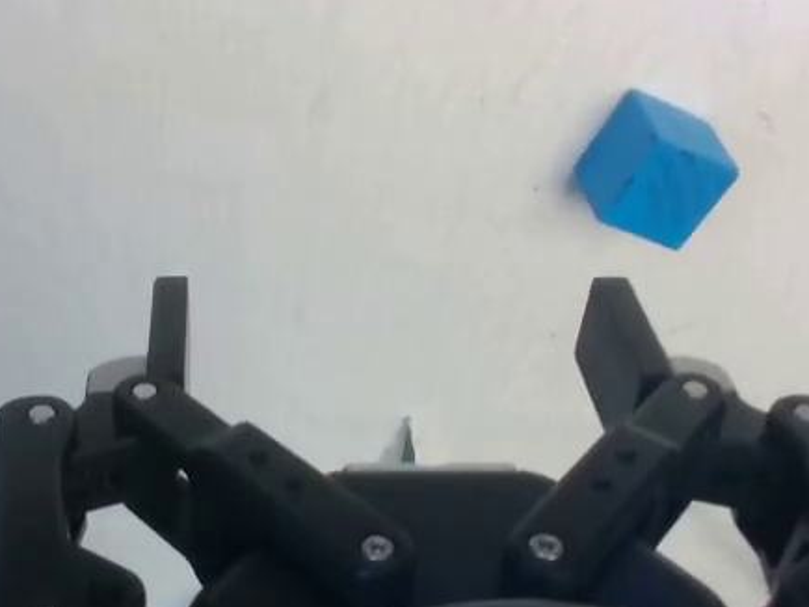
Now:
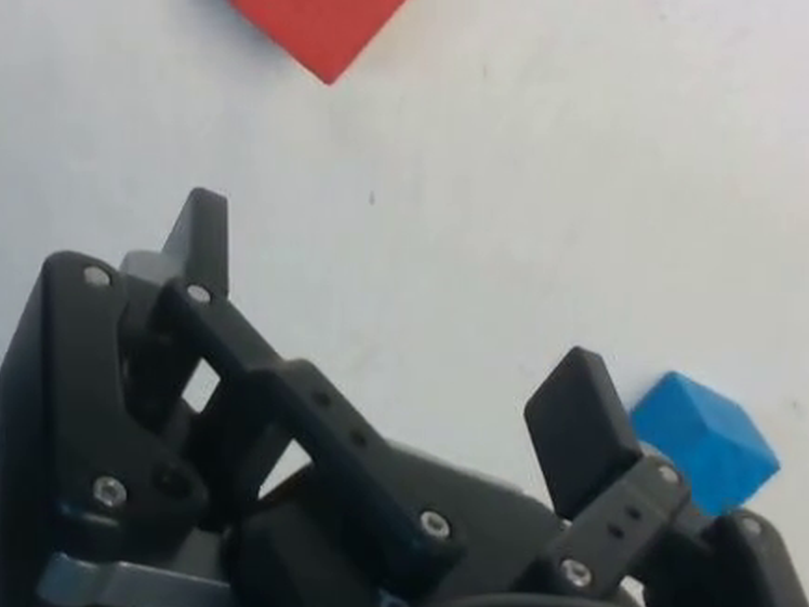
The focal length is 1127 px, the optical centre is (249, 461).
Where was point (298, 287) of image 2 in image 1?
[241, 29]
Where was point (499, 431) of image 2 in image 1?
[463, 168]
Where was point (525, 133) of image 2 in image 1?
out of view
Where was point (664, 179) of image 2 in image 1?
out of view
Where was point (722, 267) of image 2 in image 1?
out of view
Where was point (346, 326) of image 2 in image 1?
[295, 67]
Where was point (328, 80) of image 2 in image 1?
out of view
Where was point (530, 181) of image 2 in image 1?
out of view
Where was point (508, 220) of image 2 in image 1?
out of view
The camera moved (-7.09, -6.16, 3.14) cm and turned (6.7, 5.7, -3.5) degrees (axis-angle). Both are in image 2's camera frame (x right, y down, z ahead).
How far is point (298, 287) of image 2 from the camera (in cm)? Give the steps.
In image 1: (241, 29)
Lens distortion: small
With the camera's turn undone = (241, 29) rotated by (-6.7, -5.7, 3.5) degrees = (152, 170)
Shift in x = 152 - 298 = -146 px
Pixels from centre = 152 - 249 = -97 px
Depth = (focal length · move right - pixels from centre · move ahead) / shift = (1127 · (-7.09) - (-97) · 3.14) / (-146) = (-7990.43 - (-304.58)) / (-146) = -7685.85 / (-146) = 52.6 cm
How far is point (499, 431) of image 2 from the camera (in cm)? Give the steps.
In image 1: (463, 168)
Lens distortion: small
With the camera's turn undone = (463, 168) rotated by (-6.7, -5.7, 3.5) degrees = (358, 318)
Shift in x = 358 - 499 = -141 px
Pixels from centre = 358 - 249 = 109 px
Depth = (focal length · move right - pixels from centre · move ahead) / shift = (1127 · (-7.09) - 109 · 3.14) / (-141) = (-7990.43 - 342.26) / (-141) = -8332.69 / (-141) = 59.1 cm
